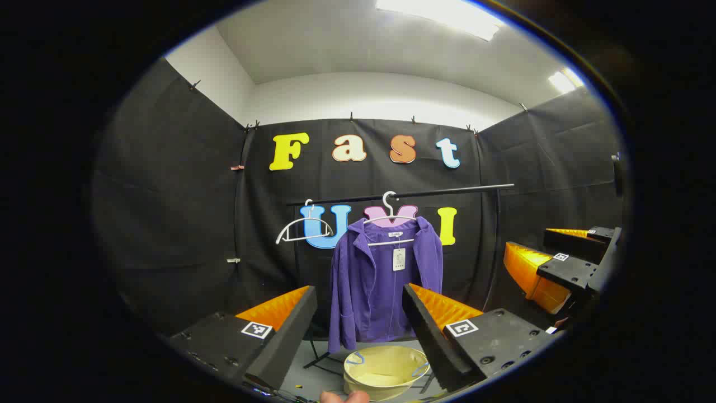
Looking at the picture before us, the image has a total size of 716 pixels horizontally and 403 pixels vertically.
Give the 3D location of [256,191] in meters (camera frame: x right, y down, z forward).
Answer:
(-0.739, -0.116, 1.139)

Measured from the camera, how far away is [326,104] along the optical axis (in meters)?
1.639

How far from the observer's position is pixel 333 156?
3.930 ft

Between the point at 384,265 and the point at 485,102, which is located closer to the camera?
the point at 384,265

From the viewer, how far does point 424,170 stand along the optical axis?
1.188m

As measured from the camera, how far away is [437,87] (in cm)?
165.9

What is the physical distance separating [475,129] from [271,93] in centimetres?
240.2

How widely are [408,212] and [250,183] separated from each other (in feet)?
3.774

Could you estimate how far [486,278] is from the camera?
0.978m

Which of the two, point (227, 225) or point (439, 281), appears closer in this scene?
point (439, 281)

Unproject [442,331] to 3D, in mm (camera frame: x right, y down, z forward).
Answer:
(48, 83, 70)

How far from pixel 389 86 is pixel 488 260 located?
7.453 feet

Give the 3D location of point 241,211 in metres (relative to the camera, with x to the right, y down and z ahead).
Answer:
(-0.849, 0.049, 1.095)

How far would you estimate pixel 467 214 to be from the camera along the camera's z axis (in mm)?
1120

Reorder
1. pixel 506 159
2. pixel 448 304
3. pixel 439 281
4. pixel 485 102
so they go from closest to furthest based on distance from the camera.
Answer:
pixel 448 304
pixel 439 281
pixel 506 159
pixel 485 102

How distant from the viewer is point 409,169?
47.13 inches

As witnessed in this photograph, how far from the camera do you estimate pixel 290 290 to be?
1104 millimetres

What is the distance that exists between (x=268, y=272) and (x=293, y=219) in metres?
0.503

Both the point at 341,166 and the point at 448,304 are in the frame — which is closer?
the point at 448,304

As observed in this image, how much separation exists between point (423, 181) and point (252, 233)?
4.217ft

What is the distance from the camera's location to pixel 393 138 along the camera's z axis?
1227mm

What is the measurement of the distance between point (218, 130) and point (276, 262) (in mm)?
1155

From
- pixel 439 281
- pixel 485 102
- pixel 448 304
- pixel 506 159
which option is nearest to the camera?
pixel 448 304
